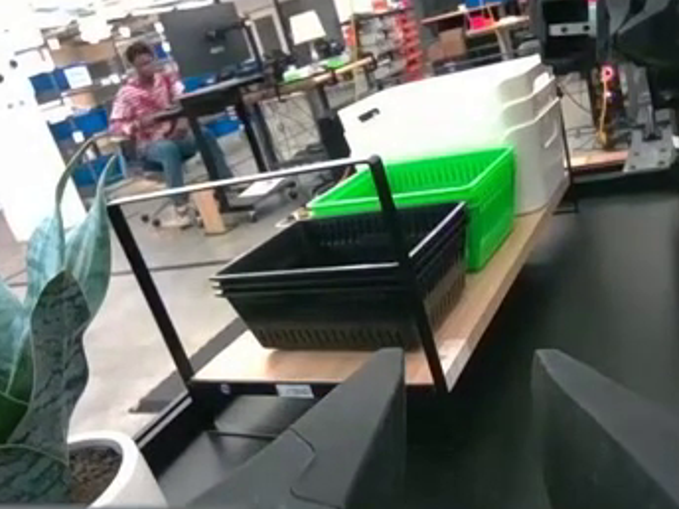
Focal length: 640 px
Distance, the spot at [62, 81] to the spot at [281, 42], in cm? Leave out the unit.
149.3

Tell me the distance from the viewpoint to the spot at [281, 42]. I need it in cm. Leave out the unit.
419.6

which is nearer, the spot at [516, 298] or the spot at [352, 30]
spot at [516, 298]

Between the spot at [466, 143] and the spot at [559, 296], which is nearer the lens?
spot at [559, 296]

I want to know how far the spot at [62, 81] is from the camera. I need it in cm. Leave out the unit.
445.6

Find the depth of the spot at [370, 375]. I need it in cm. Leave out the unit.
9.3

Tell me the distance between the spot at [516, 298] and the spot at [559, 296]. I need it in cm. Leave out the unit.
3.2

